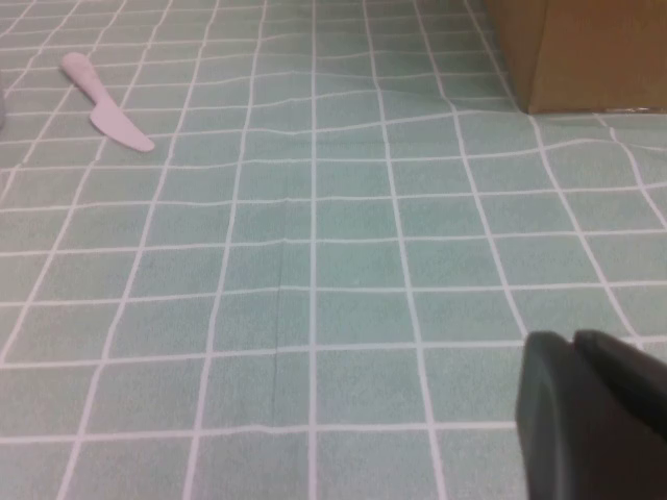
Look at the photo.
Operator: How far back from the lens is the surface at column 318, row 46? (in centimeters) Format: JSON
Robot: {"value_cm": 52.1}
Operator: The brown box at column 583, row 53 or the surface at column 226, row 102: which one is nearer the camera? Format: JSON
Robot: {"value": "brown box at column 583, row 53"}
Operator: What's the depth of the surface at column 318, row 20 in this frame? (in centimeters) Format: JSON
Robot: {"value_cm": 56.4}
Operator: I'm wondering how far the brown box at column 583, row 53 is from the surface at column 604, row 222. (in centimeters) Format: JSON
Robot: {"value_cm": 11.8}
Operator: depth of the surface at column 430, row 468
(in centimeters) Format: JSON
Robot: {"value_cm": 23.6}
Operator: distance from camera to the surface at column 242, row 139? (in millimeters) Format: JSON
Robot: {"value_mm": 418}
